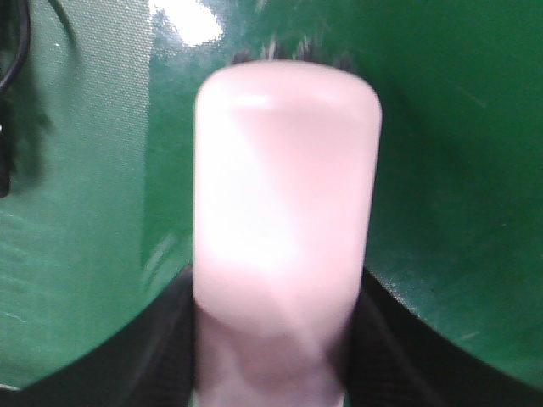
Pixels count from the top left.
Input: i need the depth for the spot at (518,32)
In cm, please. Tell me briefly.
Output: Measured from the camera, the spot at (518,32) is 15.9 centimetres away.
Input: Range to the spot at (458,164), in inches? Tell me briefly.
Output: The distance between the lens and the spot at (458,164) is 7.1 inches.
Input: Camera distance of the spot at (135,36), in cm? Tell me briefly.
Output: The camera is separated from the spot at (135,36) by 17.3 centimetres.
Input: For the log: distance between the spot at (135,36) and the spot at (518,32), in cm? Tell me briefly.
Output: Going straight from the spot at (135,36) to the spot at (518,32) covers 14.9 centimetres.
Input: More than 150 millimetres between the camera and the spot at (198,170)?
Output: nope
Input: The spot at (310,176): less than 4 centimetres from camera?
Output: nope
